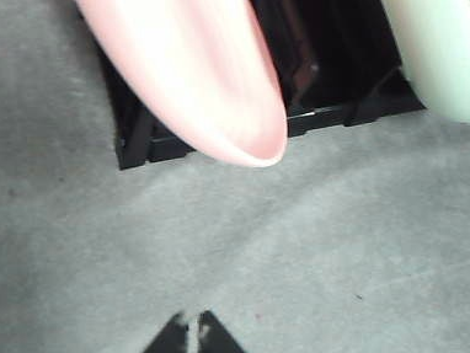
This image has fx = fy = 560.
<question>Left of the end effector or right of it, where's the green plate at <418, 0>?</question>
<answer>Right.</answer>
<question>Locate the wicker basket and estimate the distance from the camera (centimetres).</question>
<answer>Not in the image.</answer>
